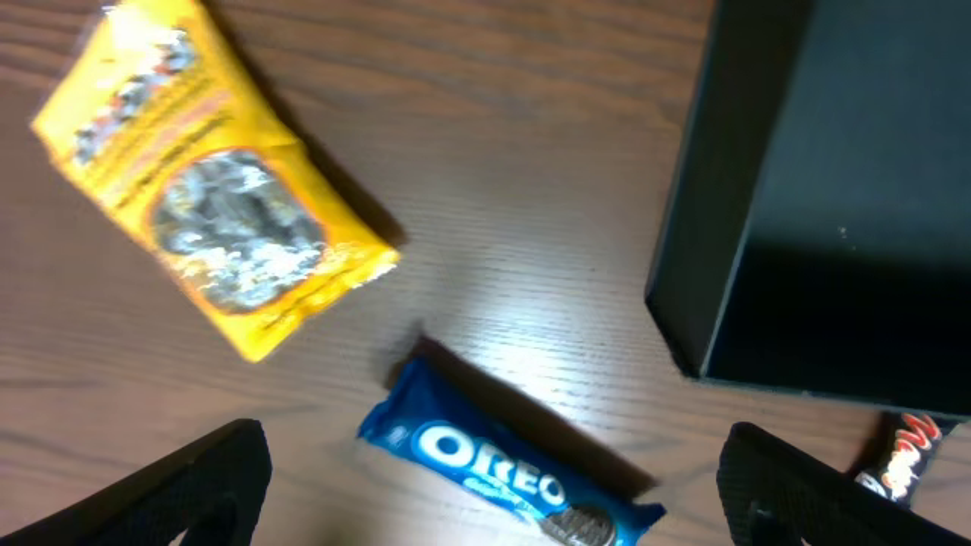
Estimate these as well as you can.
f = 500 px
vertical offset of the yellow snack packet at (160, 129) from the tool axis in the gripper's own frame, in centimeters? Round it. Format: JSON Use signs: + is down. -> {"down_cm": -3}
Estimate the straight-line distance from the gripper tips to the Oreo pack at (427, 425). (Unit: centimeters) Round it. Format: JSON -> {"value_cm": 18}
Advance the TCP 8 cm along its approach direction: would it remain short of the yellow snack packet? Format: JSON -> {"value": true}
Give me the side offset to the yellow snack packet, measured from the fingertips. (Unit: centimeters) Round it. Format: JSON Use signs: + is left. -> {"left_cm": 15}
